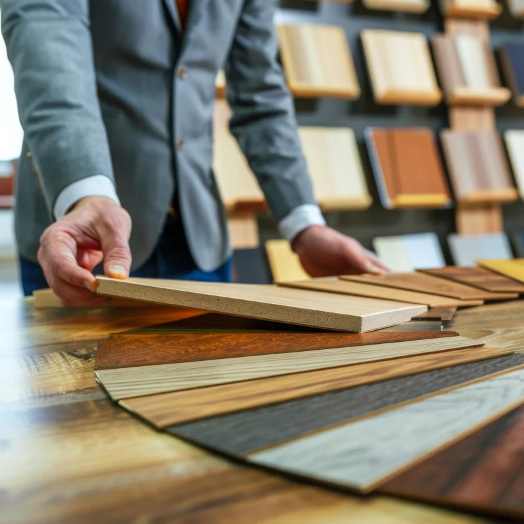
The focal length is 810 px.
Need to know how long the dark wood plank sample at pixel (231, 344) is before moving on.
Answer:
28.8 cm.
